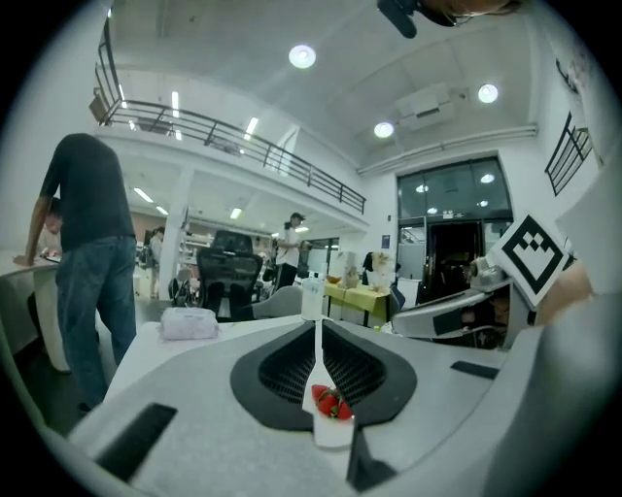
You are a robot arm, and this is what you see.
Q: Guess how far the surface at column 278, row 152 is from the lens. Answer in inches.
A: 145.4
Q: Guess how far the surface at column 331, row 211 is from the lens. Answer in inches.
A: 168.1
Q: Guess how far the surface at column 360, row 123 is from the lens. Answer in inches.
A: 149.6
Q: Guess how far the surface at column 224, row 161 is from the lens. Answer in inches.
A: 91.0
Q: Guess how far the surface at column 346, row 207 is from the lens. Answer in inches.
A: 180.9
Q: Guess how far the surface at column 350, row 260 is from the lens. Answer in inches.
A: 216.6
